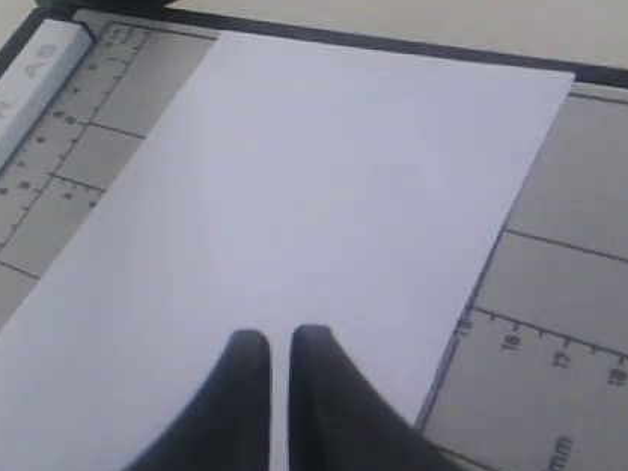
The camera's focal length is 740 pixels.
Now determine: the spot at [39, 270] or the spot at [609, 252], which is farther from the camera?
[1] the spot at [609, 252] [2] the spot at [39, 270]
[2] the spot at [39, 270]

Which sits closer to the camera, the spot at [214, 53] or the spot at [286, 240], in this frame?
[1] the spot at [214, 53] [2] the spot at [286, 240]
[2] the spot at [286, 240]

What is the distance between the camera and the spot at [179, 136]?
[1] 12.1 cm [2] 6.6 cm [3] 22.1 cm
[3] 22.1 cm

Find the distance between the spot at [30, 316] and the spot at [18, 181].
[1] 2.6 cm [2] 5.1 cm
[2] 5.1 cm

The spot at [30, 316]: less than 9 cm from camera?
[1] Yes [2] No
[2] No

